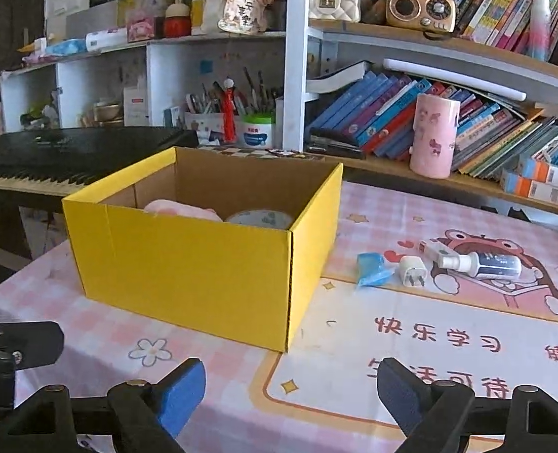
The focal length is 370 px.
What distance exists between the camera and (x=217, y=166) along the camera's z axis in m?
0.50

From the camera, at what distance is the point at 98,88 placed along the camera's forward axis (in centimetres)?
117.6

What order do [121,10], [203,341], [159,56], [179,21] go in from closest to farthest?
[203,341] → [179,21] → [159,56] → [121,10]

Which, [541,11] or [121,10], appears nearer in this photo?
[541,11]

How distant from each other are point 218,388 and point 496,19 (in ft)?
2.69

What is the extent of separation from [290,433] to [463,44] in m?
0.70

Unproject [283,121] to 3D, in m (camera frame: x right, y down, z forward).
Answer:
(0.009, -0.220, 0.767)

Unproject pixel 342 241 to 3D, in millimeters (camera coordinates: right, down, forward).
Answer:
(87, 20, 518)

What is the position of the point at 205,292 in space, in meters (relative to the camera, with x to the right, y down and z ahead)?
(-0.062, 0.055, 0.313)

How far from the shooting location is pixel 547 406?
64 mm

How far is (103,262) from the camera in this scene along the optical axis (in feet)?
1.12

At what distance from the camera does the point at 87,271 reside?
35.6 centimetres

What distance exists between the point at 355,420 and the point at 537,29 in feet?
2.55

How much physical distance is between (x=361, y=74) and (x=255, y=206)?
415mm

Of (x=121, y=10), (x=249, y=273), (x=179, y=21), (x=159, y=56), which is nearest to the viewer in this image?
(x=249, y=273)

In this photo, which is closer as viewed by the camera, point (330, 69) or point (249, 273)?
point (249, 273)

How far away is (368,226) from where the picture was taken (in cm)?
57.0

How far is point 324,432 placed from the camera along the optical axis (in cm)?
24.2

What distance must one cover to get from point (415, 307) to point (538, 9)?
66.8cm

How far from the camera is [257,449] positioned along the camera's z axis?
0.26 metres

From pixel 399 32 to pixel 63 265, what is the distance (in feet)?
2.26

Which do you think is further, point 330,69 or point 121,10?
point 121,10

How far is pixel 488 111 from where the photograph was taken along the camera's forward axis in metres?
0.68
